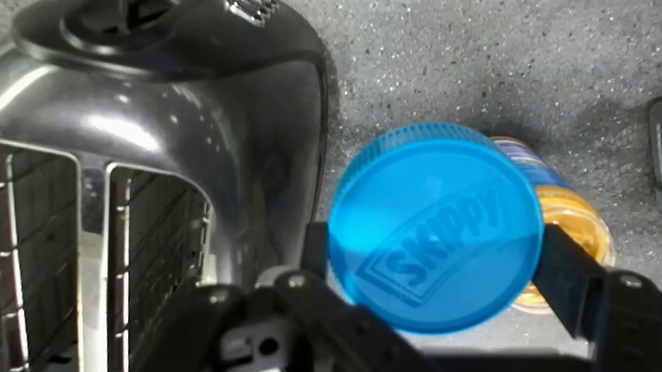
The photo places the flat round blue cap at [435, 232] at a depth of 153 mm.
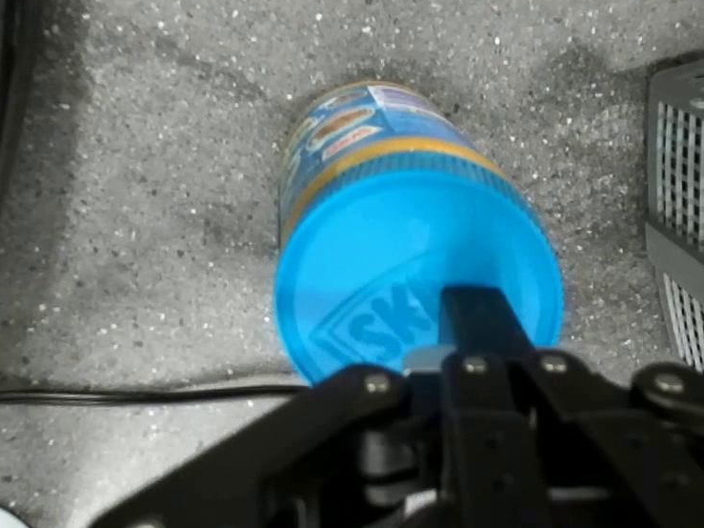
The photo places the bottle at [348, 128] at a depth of 211 mm.
